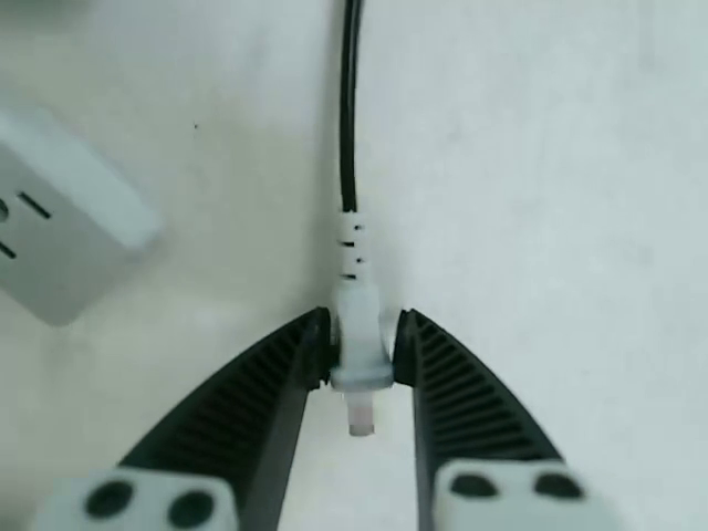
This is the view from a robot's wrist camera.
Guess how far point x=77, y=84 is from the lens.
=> Roughly 111 mm
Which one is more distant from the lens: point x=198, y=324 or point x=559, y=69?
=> Point x=198, y=324
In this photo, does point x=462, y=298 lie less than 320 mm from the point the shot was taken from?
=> Yes
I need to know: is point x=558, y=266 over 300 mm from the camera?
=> No
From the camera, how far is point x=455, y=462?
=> Roughly 80 mm
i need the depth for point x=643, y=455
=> Roughly 147 mm
